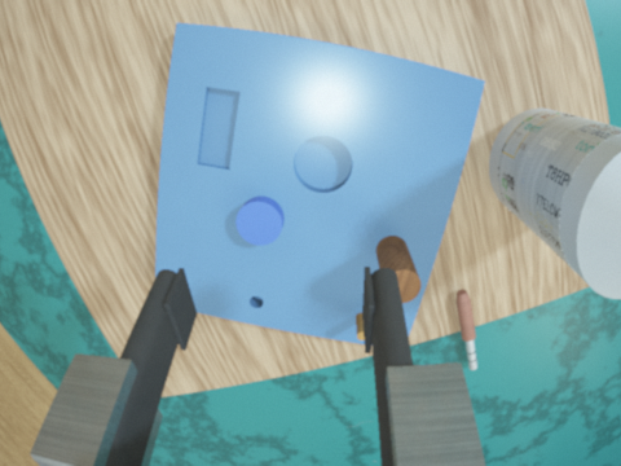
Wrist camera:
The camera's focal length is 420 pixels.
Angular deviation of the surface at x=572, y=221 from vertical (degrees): 1
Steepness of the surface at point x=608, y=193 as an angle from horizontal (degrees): 54
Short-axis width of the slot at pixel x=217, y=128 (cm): 2
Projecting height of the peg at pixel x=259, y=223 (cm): 1
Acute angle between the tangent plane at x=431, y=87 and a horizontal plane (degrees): 0
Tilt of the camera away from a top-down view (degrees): 22
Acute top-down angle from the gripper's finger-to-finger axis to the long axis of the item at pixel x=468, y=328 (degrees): 74
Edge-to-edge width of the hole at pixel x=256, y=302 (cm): 1
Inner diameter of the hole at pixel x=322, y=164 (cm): 3
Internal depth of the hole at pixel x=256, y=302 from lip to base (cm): 1
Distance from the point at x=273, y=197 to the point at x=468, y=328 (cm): 15
